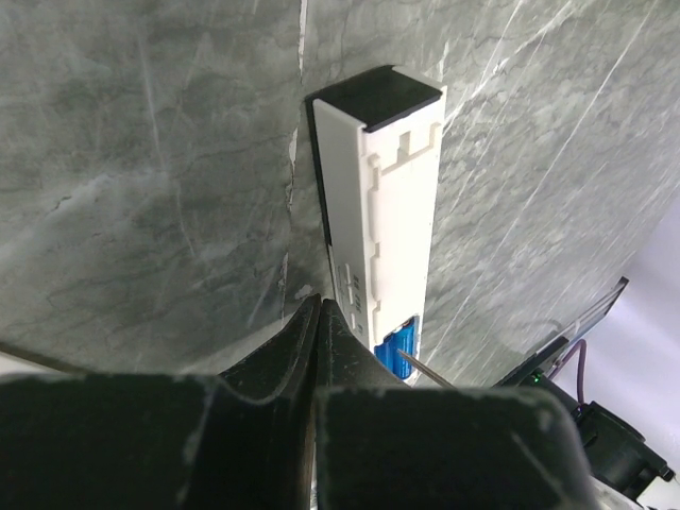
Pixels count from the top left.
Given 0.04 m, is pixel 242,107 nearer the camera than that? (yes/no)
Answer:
No
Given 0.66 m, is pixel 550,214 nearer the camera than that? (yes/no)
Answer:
Yes
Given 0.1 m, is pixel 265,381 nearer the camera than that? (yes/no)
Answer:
Yes
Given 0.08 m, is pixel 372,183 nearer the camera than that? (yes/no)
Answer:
No
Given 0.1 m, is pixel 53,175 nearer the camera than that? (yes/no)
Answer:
Yes
